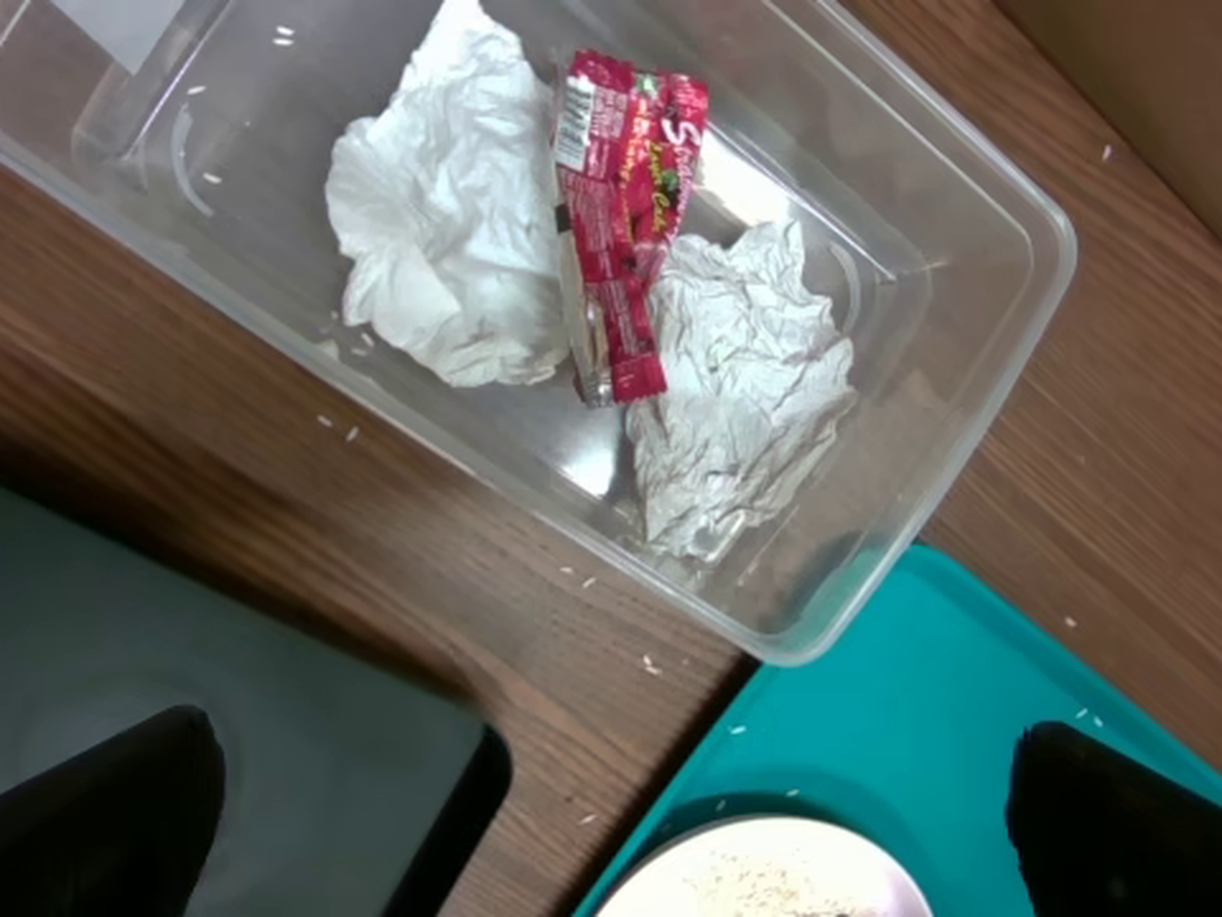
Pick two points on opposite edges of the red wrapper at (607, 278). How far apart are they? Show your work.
Real size ≈ 13.3 cm
Edges: (590, 400), (637, 70)
Apparent size = √((637 − 590)² + (400 − 70)²) = 333 px
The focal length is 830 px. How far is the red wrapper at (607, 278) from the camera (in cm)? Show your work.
Depth = focal length × real size ÷ apparent size = 830 × 13.3 ÷ 333 = 33.2 cm
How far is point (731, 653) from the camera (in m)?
0.387
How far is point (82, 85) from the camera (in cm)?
28.1
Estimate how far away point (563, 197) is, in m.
0.308
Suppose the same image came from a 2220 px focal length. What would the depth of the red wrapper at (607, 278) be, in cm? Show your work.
Depth = focal length × real size ÷ apparent size = 2220 × 13.3 ÷ 333 = 88.7 cm
